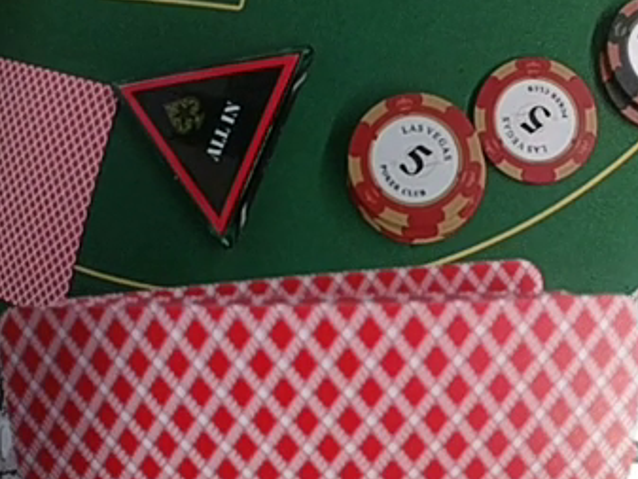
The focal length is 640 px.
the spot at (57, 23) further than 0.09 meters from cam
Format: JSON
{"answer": true}

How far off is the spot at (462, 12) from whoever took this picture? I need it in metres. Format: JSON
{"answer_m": 0.194}

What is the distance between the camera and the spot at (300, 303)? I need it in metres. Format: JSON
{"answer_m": 0.056}

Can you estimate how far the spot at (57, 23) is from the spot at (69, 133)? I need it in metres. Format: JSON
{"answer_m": 0.043}

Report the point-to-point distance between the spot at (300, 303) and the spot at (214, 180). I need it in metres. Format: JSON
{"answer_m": 0.148}

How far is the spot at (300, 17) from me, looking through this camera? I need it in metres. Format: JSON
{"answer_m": 0.202}

